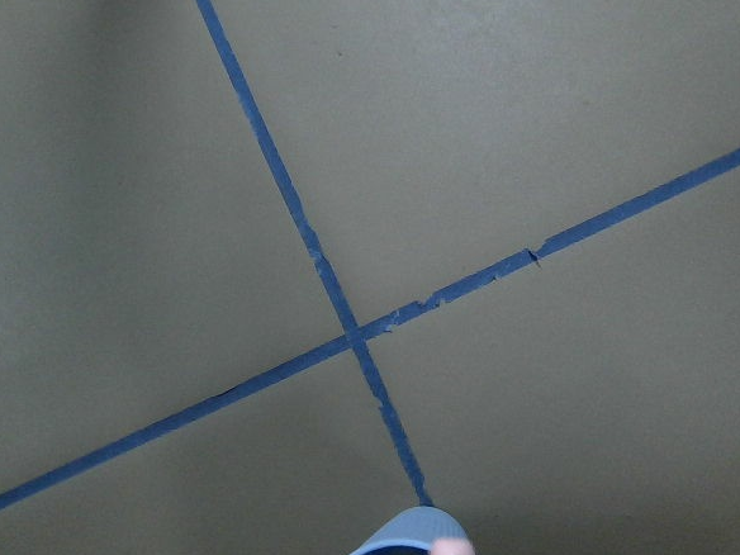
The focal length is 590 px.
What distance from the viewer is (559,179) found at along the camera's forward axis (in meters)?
0.375

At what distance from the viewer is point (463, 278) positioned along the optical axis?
0.378 m

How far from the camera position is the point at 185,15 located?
0.435 metres

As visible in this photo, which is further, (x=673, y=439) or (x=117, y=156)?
(x=117, y=156)

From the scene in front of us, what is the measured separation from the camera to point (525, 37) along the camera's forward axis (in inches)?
15.33

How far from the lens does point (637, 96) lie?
372 millimetres

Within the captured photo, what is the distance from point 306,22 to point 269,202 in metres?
0.133

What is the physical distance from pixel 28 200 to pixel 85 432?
0.176m

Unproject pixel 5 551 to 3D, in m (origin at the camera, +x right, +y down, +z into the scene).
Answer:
(-0.252, 0.190, 0.409)

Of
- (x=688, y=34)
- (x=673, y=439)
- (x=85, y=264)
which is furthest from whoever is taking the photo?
(x=85, y=264)

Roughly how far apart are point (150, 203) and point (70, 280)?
0.263ft

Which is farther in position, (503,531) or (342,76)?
(342,76)

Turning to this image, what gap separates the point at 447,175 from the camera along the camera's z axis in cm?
38.8

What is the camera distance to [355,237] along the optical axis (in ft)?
1.291

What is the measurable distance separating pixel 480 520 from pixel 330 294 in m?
0.170

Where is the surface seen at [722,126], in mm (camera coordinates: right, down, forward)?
(221, -95, 362)

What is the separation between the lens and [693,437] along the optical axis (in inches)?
13.56

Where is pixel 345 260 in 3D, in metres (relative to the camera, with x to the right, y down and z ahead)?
(-0.017, -0.011, 0.393)

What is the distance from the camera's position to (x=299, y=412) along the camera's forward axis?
38.6 cm

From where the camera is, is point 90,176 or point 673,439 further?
point 90,176

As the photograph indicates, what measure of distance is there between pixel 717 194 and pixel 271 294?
0.292 meters

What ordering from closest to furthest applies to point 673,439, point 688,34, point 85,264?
point 673,439 → point 688,34 → point 85,264

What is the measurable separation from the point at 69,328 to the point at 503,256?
307 mm
